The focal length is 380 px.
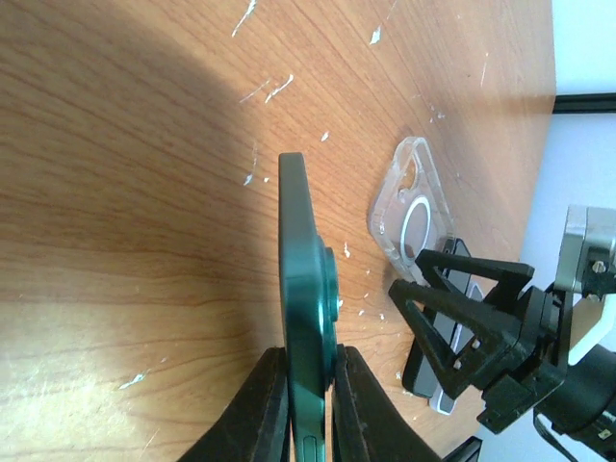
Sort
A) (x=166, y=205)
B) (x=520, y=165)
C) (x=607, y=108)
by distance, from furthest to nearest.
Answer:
(x=607, y=108) → (x=520, y=165) → (x=166, y=205)

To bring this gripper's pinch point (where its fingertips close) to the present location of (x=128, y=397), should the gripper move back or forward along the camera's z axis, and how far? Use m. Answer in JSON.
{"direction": "forward", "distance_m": 0.030}

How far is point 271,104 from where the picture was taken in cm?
15.4

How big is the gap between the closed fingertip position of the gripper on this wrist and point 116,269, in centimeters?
6.6

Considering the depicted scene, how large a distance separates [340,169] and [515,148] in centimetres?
46.0

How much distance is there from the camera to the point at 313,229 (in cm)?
7.7

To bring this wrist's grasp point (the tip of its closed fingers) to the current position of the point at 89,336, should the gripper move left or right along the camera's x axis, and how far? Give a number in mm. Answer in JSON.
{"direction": "left", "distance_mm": 66}

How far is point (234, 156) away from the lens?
0.470 ft

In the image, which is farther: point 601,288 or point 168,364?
point 601,288

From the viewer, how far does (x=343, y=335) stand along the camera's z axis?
0.234m

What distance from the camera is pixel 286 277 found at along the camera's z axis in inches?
2.65

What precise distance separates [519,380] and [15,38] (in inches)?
10.01

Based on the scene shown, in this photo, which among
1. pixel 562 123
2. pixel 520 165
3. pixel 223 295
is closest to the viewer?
pixel 223 295

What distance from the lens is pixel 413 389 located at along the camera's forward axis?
335 millimetres

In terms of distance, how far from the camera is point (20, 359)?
9.8cm

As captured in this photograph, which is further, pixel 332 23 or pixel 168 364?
pixel 332 23

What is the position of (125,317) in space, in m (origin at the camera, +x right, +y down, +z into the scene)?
(-0.057, 0.027, 0.119)

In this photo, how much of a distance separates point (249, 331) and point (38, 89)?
0.380ft

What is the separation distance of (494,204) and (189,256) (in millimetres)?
466

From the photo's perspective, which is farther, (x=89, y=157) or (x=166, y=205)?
(x=166, y=205)

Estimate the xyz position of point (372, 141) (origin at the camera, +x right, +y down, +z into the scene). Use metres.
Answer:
(0.040, -0.053, 0.222)

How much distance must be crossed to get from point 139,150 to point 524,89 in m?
0.577

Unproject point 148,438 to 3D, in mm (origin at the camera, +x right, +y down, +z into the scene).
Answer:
(-56, 74, 134)

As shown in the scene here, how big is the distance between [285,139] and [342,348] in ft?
0.337

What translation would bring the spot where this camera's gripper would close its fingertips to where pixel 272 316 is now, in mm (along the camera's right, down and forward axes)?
(-16, 5, 82)

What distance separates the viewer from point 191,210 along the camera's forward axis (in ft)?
0.433

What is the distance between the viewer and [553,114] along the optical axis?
812 mm
